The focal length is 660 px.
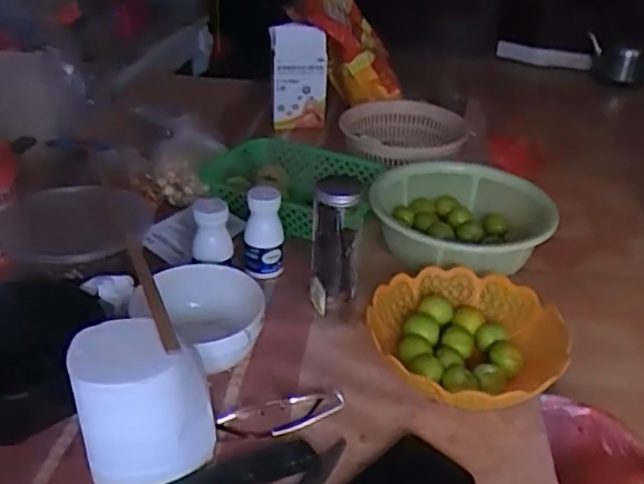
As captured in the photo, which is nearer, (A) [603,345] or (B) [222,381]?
(B) [222,381]

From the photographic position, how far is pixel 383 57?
3.789 feet

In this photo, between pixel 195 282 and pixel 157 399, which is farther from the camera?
pixel 195 282

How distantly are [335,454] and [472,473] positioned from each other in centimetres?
12.1

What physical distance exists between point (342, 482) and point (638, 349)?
0.997m

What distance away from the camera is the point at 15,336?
2.200ft

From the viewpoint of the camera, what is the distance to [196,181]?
3.122 ft

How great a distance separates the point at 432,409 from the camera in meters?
0.646

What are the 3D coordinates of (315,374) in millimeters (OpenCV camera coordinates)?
(-6, 134, 673)

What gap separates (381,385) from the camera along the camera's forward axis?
666mm

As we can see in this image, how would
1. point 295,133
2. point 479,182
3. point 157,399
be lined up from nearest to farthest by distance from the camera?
point 157,399 → point 479,182 → point 295,133

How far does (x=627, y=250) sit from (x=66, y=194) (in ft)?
4.608

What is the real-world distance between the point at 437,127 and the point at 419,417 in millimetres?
646

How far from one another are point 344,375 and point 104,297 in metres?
0.255

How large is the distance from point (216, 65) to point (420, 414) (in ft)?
6.333

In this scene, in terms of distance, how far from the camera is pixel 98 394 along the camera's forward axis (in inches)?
19.36

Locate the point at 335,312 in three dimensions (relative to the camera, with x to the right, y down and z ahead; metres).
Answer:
(0.017, 0.084, 0.791)

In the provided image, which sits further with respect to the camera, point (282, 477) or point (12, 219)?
point (12, 219)

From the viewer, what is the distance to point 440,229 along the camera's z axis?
90.5 cm

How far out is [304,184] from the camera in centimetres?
102.9

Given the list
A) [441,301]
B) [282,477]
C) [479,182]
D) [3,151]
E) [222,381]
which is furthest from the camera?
[479,182]

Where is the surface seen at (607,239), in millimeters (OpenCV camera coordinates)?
(736, -7, 1708)

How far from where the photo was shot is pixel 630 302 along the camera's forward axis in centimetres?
143.8
